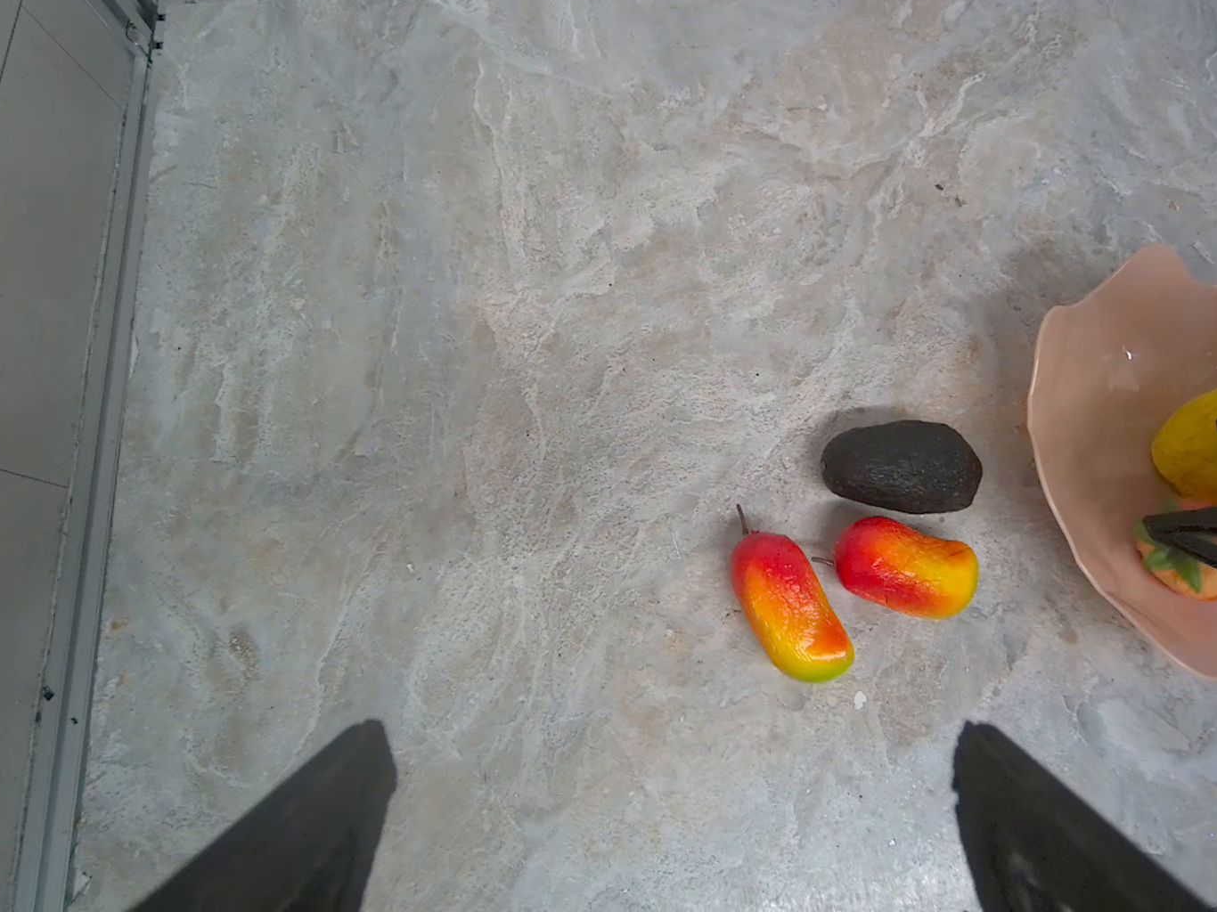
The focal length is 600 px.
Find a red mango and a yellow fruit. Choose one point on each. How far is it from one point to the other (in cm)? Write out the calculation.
Red mango: pixel (915, 572), depth ≈ 33.3 cm
Yellow fruit: pixel (1212, 472), depth ≈ 35.5 cm
Offset in the image plane ≈ 19.1 cm
Depth offset = 35.5 - 33.3 = 2.2 cm
Distance = √(offset in the image plane² + depth offset²) = √(19.1² + 2.2²) = 19.2 cm
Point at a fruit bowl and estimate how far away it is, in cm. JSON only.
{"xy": [1153, 338], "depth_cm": 41.4}
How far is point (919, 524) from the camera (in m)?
0.374
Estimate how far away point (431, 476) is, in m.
0.365
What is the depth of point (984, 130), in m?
0.478
